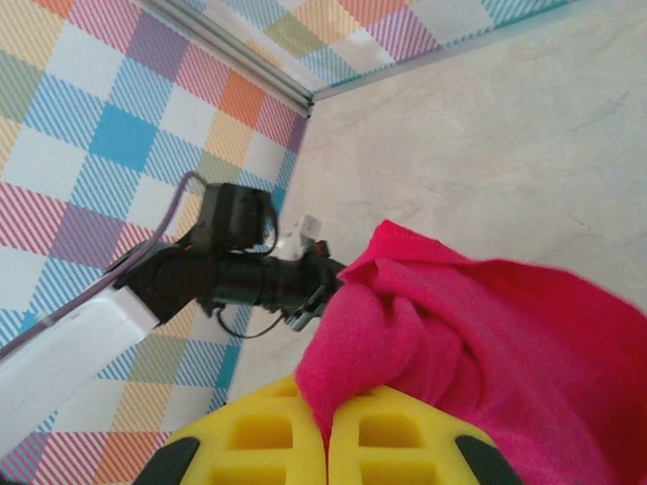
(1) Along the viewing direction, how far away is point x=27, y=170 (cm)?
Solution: 57 cm
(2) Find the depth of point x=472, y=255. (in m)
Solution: 0.46 m
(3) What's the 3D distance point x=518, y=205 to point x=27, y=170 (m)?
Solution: 0.66 m
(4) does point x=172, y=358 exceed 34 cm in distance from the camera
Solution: Yes
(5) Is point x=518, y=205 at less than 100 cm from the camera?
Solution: Yes
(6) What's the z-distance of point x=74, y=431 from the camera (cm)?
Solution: 63 cm
